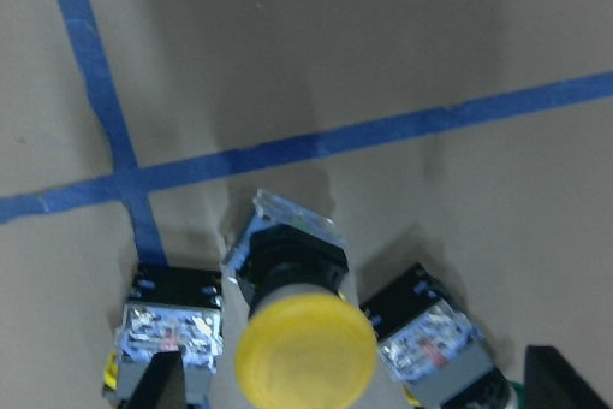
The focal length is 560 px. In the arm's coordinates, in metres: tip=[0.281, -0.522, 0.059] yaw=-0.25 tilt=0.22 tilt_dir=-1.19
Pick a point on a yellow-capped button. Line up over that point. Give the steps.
Yellow-capped button: at (307, 356)
Where the gripper would land: (349, 361)
Gap right in the picture: about -0.014 m
Gap up in the picture: about 0.011 m
Picture right, in the arm's axes = (cos(yaw), sin(yaw)) = (cos(-0.25), sin(-0.25)) = (0.969, -0.247)
Picture up, in the arm's axes = (-sin(yaw), cos(yaw)) = (0.247, 0.969)
Move = gap right * picture right + gap up * picture up = -0.014 * (0.969, -0.247) + 0.011 * (0.247, 0.969) = (-0.011, 0.014) m
Goal = tip + move = (0.281, -0.522) + (-0.011, 0.014) = (0.270, -0.508) m
Length of the move = sqrt((-0.011)^2 + 0.014^2) = 0.018 m
Lined up before moving (within 0.02 m)? 0.018 < 0.02, so yes
